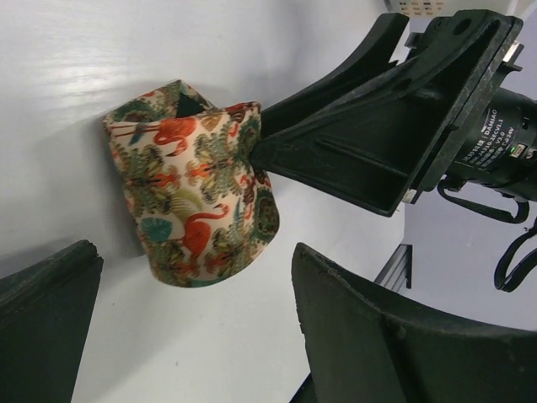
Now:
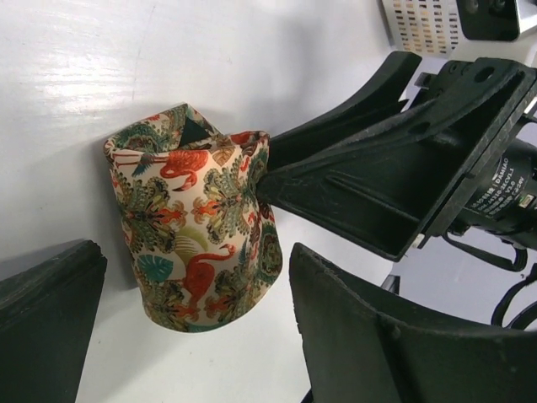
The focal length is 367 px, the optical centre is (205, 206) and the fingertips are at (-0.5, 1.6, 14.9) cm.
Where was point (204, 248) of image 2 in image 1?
[200, 208]
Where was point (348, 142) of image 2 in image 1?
[336, 105]
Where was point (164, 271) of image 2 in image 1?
[165, 232]
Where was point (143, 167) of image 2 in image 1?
[138, 136]
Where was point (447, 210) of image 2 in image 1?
[437, 164]
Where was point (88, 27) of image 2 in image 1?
[81, 12]
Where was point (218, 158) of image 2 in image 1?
[206, 123]
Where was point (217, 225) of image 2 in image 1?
[209, 186]
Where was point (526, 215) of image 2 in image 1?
[518, 165]
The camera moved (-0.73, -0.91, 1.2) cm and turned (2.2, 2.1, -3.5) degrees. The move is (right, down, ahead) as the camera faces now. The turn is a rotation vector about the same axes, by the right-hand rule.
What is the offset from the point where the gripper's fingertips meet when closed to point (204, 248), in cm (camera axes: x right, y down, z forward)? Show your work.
In image 1: (200, 208)
Lens distortion: small
With the camera's turn undone = (200, 208) rotated by (-2.2, -2.1, 3.5) degrees = (186, 221)
Parallax in y = 221 - 248 = -27 px
Pixels from centre = 221 - 206 = 15 px
Depth = (focal length * move down - pixels from centre * move ahead) / parallax = (367 * (-0.91) - 15 * 1.2) / (-27) = (-333.97 - 18) / (-27) = -351.97 / (-27) = 13.0 cm
Right of the camera = (x - centre x) * depth / focal length = (204 - 205) * 13.0 / 367 = 0.0 cm
Down from the camera = (y - centre y) * depth / focal length = (248 - 206) * 13.0 / 367 = 1.5 cm
From the fingertips = (right, down, depth) - fingertips = (0.0, 1.5, 13.0) - (-0.5, 1.6, 14.9) = (0.5, -0.1, -1.9) cm
Between the fingers? maybe
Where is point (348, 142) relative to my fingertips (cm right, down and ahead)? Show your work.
In image 1: (336, 105)
Lens distortion: small
With the camera's turn undone = (336, 105) rotated by (-2.2, -2.1, 3.5) degrees = (325, 129)
Parallax in x = 325 - 348 = -23 px
Pixels from centre = 325 - 205 = 120 px
Depth = (focal length * move right - pixels from centre * move ahead) / parallax = (367 * (-0.73) - 120 * 1.2) / (-23) = (-267.91 - 144) / (-23) = -411.91 / (-23) = 17.9 cm
Right of the camera = (x - centre x) * depth / focal length = (348 - 205) * 17.9 / 367 = 7.0 cm
Down from the camera = (y - centre y) * depth / focal length = (142 - 206) * 17.9 / 367 = -3.1 cm
From the fingertips = (right, down, depth) - fingertips = (7.0, -3.1, 17.9) - (-0.5, 1.6, 14.9) = (7.5, -4.7, 3.0) cm
Between the fingers? no
